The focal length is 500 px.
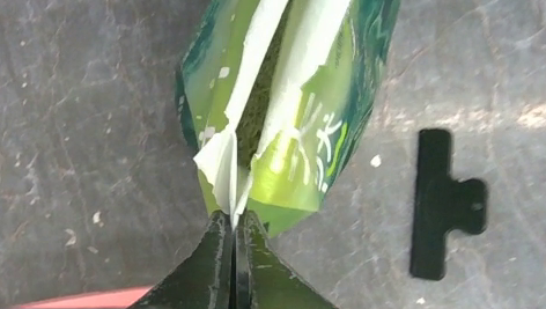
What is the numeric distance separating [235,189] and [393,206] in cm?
23.1

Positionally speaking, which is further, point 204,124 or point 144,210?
point 144,210

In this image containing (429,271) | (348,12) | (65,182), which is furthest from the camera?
(65,182)

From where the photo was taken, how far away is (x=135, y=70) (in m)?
0.368

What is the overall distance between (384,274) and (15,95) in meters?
0.302

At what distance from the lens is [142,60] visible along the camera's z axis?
368mm

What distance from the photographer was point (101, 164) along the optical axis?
36.2cm

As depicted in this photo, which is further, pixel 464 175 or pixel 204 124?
pixel 464 175

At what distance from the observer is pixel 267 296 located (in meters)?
0.084

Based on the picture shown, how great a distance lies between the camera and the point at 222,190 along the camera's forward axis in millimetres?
143

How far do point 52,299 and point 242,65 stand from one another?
0.288 metres

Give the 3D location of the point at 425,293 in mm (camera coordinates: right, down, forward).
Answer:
(102, 94, 342)

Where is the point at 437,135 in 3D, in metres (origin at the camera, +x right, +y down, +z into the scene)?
(0.112, -0.013, 0.350)

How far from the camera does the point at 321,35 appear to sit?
0.469ft

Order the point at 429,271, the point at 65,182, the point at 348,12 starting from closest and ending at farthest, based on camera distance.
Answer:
1. the point at 348,12
2. the point at 429,271
3. the point at 65,182

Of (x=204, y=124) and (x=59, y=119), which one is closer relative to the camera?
(x=204, y=124)

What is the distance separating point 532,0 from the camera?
14.14 inches

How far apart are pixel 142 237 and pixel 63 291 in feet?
0.234

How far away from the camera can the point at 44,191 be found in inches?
14.25

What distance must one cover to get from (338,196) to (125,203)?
0.501 ft

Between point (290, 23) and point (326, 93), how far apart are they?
0.023 meters

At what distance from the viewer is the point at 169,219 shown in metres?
0.355

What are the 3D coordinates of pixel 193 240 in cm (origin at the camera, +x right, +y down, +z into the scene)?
(-5.7, 6.1, 35.3)
